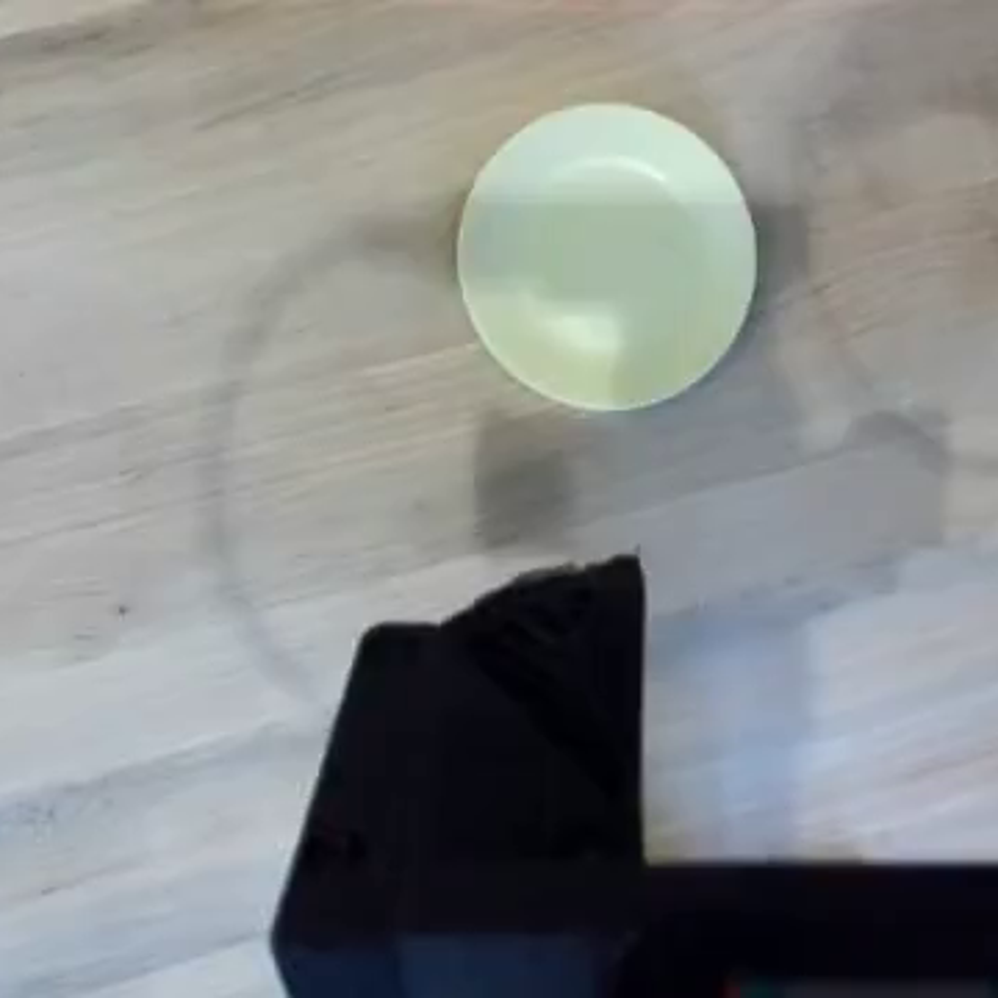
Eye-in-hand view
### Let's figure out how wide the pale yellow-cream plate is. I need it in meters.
0.116

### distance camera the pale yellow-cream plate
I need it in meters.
0.393

